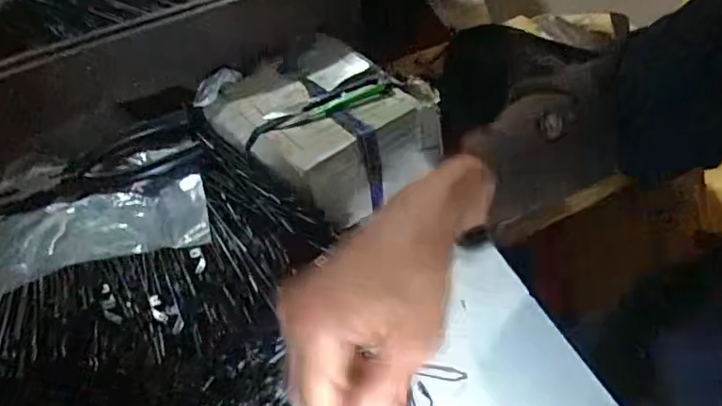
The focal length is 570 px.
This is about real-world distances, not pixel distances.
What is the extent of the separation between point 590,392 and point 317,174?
0.220 meters

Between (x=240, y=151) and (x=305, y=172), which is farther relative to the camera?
(x=240, y=151)

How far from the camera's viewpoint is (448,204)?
0.277m

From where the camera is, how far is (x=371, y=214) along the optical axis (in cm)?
43.6

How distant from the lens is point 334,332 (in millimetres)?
246

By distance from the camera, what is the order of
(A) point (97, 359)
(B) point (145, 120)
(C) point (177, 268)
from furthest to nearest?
(B) point (145, 120) > (C) point (177, 268) > (A) point (97, 359)

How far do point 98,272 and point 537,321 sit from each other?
28.5 cm

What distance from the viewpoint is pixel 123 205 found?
1.347 feet

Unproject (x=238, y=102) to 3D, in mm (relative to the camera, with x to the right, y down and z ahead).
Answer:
(-102, -83, 474)

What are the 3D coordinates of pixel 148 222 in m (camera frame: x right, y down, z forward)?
(-0.148, 0.013, 0.396)

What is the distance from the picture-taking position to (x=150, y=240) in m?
0.381

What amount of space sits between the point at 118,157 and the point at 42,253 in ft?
0.334

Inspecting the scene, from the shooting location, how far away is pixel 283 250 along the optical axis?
1.233ft

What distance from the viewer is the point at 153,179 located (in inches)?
16.99

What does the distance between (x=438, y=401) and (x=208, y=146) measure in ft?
0.835

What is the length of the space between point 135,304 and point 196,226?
6.9cm

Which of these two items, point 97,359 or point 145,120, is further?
point 145,120

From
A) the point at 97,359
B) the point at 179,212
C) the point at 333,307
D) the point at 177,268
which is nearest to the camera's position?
the point at 333,307

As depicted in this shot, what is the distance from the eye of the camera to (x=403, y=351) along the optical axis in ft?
0.827

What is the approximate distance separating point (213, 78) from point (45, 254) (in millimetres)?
206

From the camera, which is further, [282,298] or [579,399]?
[579,399]

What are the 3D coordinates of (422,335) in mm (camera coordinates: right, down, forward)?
(27, 59, 253)

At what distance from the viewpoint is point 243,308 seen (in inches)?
14.13
